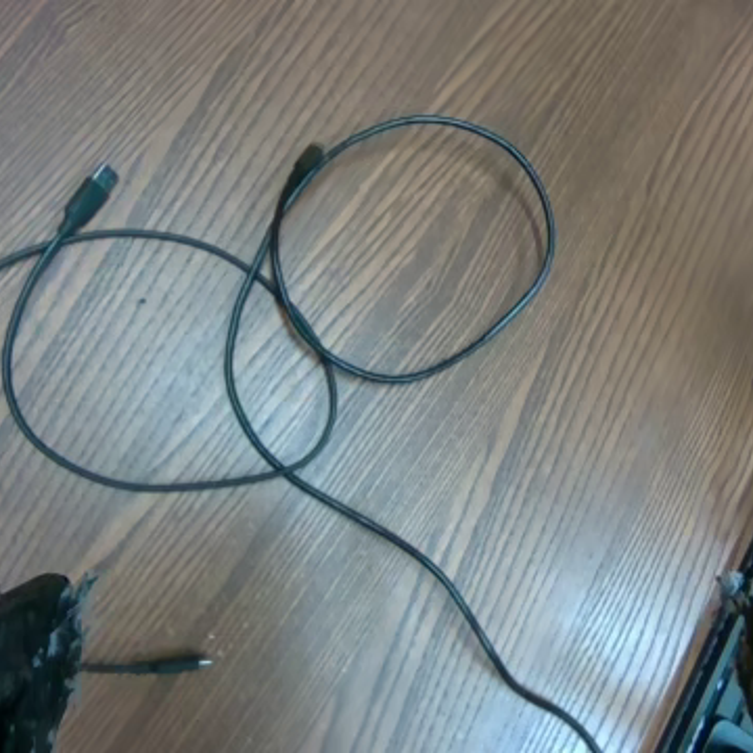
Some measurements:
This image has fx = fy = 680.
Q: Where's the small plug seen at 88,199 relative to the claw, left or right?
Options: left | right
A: left
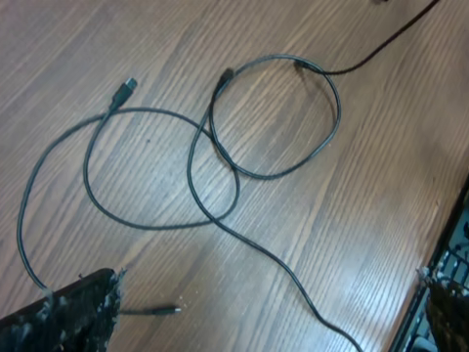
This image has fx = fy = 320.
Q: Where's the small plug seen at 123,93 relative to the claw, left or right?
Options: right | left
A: left
